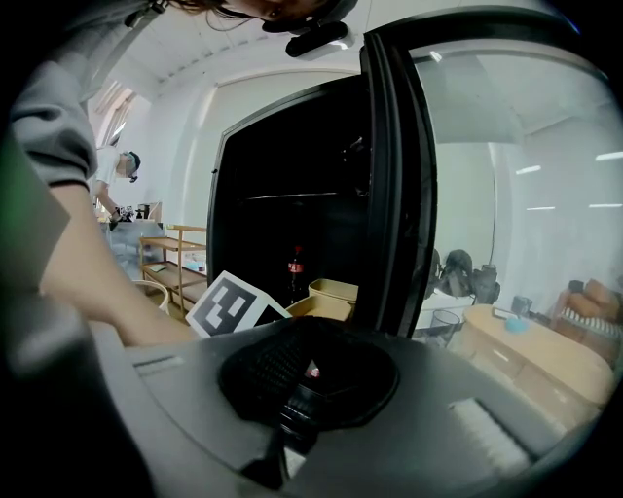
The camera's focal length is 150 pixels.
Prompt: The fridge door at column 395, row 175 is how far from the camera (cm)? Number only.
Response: 11.0

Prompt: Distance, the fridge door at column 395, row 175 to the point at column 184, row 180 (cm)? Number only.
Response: 187.9

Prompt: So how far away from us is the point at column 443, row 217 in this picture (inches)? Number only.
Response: 43.0

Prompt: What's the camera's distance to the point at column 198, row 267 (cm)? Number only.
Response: 112.9

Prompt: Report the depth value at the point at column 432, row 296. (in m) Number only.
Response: 0.999

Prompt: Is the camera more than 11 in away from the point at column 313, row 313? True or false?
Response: true

